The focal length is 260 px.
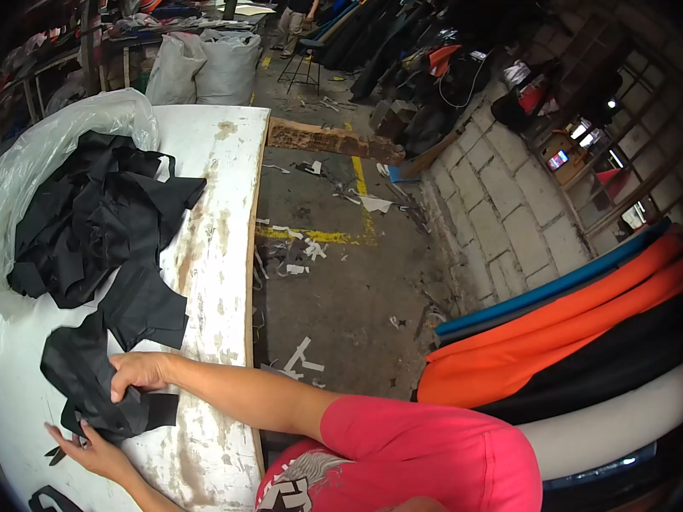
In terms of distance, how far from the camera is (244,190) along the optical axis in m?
0.549

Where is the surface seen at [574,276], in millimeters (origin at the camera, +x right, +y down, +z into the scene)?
(1125, 93, 897)

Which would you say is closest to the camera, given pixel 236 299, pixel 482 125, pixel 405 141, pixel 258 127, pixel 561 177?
pixel 236 299

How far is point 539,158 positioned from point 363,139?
3.647 feet

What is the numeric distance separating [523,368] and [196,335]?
1.185 m

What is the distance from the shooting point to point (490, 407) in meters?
0.883

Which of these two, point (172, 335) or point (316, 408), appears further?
point (172, 335)

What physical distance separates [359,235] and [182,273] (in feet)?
4.248

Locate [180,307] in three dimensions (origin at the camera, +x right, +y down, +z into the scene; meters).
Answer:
(-0.276, 0.087, 0.384)

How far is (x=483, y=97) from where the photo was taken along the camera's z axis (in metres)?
1.389

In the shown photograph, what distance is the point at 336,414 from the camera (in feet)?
0.877

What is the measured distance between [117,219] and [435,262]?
1749mm

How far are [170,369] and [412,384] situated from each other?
1.272m

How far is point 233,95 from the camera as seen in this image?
123.5cm

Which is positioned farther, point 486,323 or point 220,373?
point 486,323

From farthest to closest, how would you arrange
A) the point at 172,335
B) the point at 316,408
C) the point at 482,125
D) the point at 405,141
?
the point at 405,141 > the point at 482,125 > the point at 172,335 > the point at 316,408

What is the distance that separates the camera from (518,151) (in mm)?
1219

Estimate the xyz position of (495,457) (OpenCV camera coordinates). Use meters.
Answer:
(0.121, 0.158, 0.134)

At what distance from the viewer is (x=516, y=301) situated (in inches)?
48.69

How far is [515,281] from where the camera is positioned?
127.3 centimetres

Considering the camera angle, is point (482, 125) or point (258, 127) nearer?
point (258, 127)

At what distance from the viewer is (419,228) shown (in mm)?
1855

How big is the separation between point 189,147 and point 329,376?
1.102m
